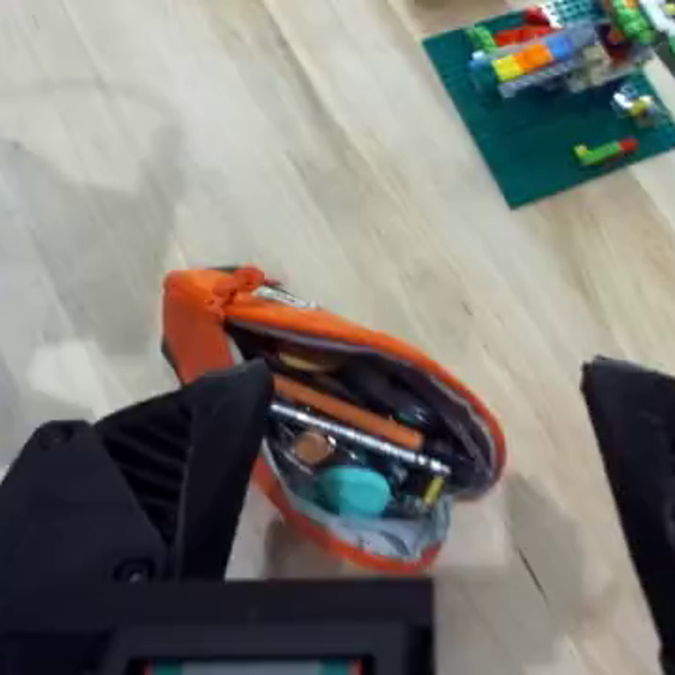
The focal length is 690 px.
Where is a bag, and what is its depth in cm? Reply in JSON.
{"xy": [233, 312], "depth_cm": 36.4}
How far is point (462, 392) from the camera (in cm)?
35.9
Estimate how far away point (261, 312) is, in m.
0.366
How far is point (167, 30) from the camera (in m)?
0.529
